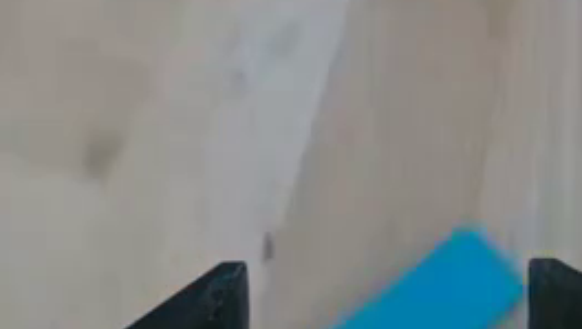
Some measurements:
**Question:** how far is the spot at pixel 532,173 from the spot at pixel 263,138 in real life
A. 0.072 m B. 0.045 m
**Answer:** A

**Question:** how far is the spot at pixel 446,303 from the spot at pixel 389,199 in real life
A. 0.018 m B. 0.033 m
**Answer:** B

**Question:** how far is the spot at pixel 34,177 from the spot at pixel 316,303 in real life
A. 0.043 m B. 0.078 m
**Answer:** B

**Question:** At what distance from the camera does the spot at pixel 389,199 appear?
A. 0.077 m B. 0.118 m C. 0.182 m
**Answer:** C

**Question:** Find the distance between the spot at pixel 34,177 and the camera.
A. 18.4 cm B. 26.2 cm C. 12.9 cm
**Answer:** A

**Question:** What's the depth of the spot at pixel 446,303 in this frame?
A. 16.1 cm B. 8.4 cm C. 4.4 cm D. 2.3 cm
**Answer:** A

